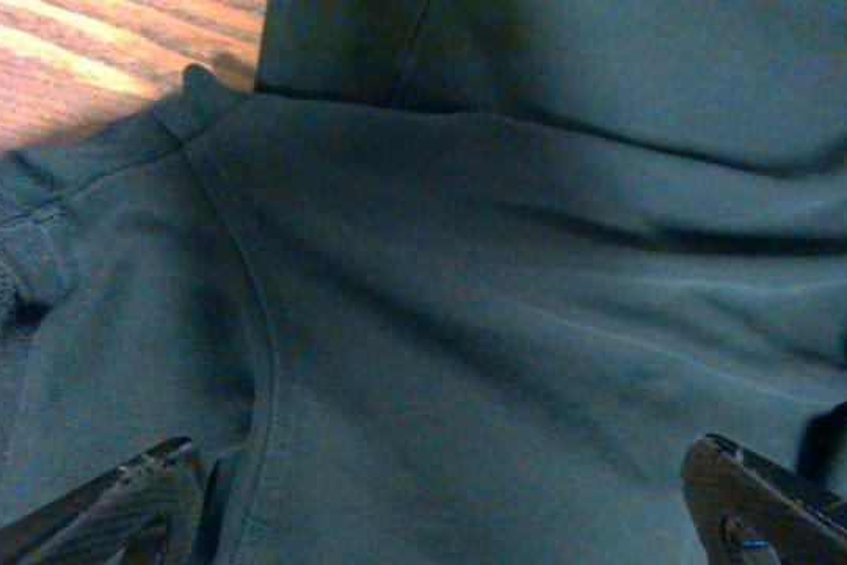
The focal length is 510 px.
Is my end effector aligned on the cloth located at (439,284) inside 3 centimetres? Yes or no?
Answer: Yes.
Tell me the along-axis distance from the gripper's tips to the cloth. In cm, please. Roughly is fine.
Answer: 10 centimetres.
